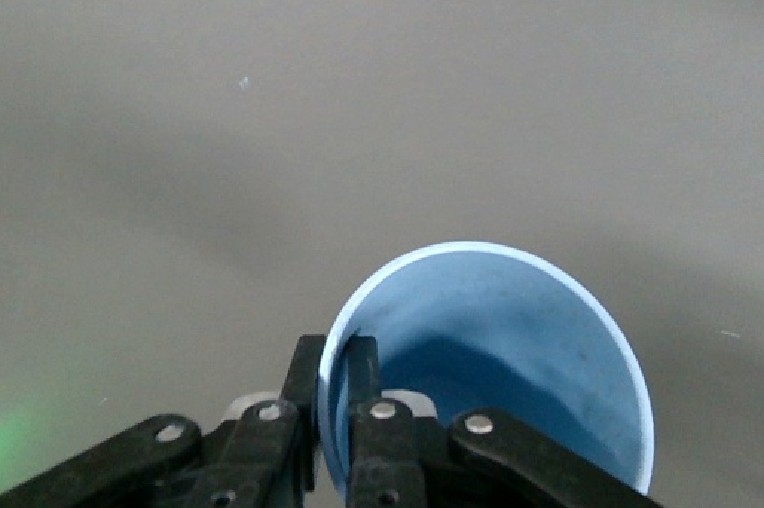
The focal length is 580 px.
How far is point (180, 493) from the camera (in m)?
0.107
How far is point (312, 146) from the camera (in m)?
0.480
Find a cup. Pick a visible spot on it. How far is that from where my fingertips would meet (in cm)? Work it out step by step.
Where the fingertips would meet: at (340, 394), depth ≈ 16.4 cm
Cup: at (491, 372), depth ≈ 21.1 cm
Forward = object depth - fingertip depth = 21.1 - 16.4 = 4.7 cm
Right of the fingertips ≈ 5.3 cm
Down from the fingertips ≈ 0.9 cm
Total distance = √(forward² + right² + down²) = √(4.7² + 5.3² + 0.9²) = 7.1 cm
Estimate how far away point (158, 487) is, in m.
0.104
